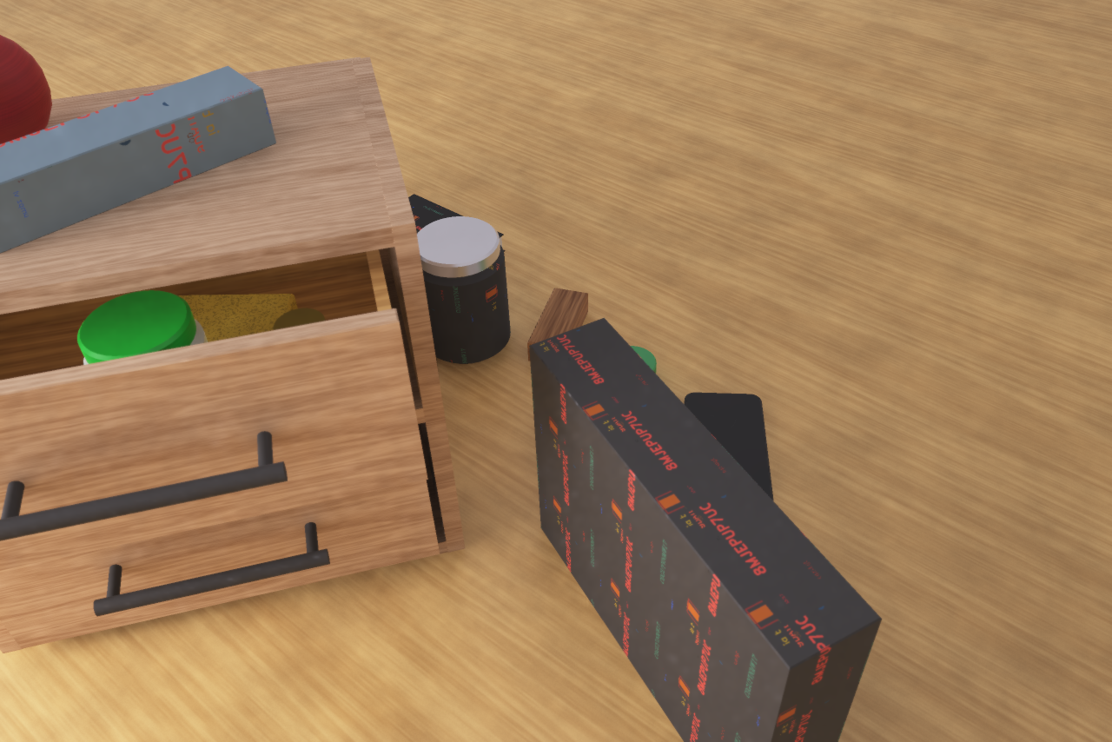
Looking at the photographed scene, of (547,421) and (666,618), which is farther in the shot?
(547,421)

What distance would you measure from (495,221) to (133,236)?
0.575 metres

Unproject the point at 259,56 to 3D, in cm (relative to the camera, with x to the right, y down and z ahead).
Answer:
(-44.2, -46.9, 143.0)

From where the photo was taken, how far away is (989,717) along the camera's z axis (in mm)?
638

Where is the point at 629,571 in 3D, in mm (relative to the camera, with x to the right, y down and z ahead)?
(47, 127, 611)

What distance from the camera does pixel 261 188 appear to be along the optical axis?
0.579m

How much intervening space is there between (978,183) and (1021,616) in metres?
0.598

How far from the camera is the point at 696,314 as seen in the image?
956 millimetres

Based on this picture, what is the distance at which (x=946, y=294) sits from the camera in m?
0.968

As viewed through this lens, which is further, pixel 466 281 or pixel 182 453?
pixel 466 281

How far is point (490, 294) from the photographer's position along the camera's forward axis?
86.3 cm

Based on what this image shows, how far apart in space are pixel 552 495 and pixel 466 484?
121mm

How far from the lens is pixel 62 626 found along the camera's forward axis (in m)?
0.676

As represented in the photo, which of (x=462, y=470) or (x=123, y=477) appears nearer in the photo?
(x=123, y=477)

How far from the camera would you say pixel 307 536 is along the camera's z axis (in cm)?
66.3

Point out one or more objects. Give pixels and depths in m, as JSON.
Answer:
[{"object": "jar", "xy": [465, 288], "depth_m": 0.844}]

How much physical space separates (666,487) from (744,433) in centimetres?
30.0

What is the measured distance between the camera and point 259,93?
593 mm
